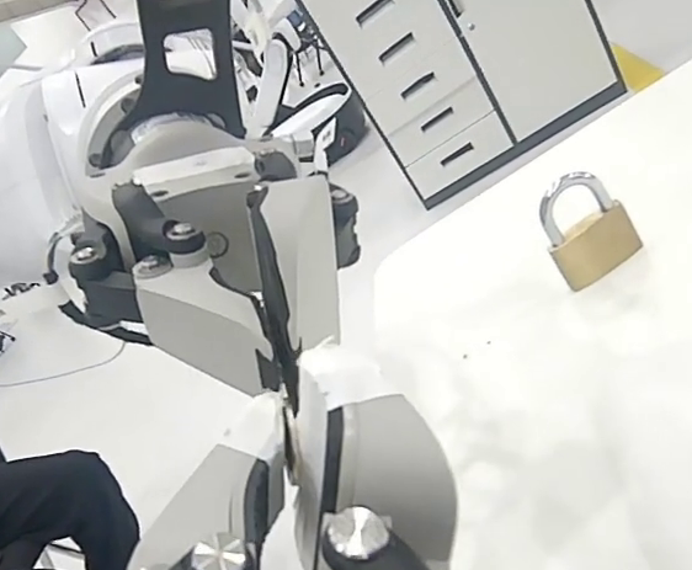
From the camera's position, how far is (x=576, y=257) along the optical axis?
378 millimetres

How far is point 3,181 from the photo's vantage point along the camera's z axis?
34.6cm

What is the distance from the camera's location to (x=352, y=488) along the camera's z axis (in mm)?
100

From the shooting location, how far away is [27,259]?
0.370 m

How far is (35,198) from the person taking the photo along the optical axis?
343 mm
